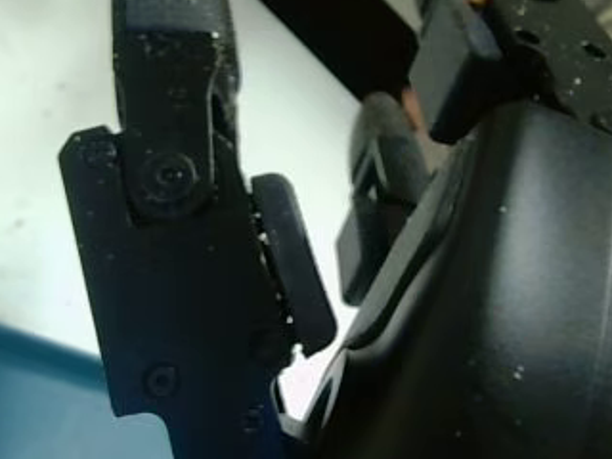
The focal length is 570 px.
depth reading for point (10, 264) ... 0.22 meters.
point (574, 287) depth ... 0.06 meters.
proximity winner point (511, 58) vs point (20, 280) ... Point (511, 58).
